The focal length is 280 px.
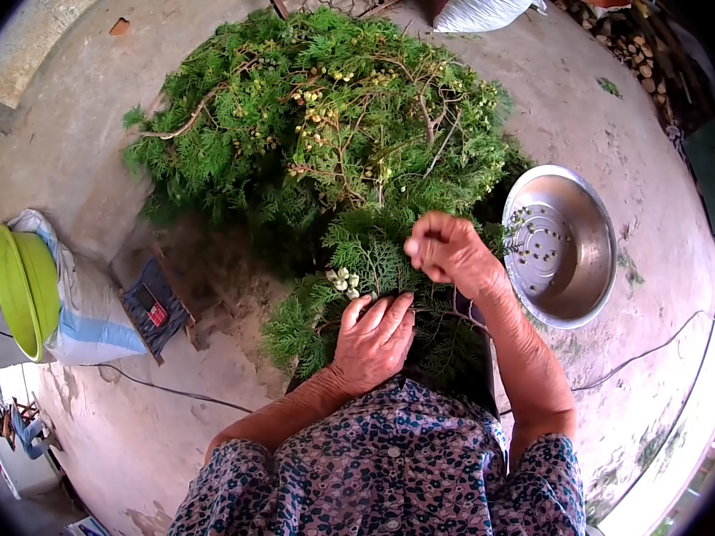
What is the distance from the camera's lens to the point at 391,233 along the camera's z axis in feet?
1.17

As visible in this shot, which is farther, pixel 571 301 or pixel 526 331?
pixel 571 301

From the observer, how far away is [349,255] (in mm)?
332

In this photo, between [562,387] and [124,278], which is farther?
[124,278]

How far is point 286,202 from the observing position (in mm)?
695

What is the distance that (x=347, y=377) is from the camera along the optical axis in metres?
0.32

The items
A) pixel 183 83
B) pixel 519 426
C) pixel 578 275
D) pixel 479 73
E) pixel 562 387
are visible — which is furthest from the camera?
pixel 479 73

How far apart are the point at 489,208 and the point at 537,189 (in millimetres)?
228

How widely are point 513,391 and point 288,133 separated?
61.5cm

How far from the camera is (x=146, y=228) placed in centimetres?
85.4

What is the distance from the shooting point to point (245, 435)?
280mm

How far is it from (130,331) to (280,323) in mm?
852

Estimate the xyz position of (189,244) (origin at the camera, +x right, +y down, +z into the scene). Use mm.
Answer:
(-585, -82, 829)

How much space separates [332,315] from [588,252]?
34.53 inches

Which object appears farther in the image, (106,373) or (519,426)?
(106,373)

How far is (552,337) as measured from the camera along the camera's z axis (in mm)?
724

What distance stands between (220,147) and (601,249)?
1179 mm

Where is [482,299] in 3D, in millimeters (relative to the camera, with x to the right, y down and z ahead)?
(139, 35, 281)

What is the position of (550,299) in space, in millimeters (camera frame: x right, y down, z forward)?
(600, 97, 694)

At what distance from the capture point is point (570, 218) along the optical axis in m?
0.70

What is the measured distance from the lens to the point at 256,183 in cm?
67.1

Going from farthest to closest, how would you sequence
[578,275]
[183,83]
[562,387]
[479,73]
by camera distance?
[479,73] → [578,275] → [183,83] → [562,387]

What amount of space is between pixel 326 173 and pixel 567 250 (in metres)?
0.82
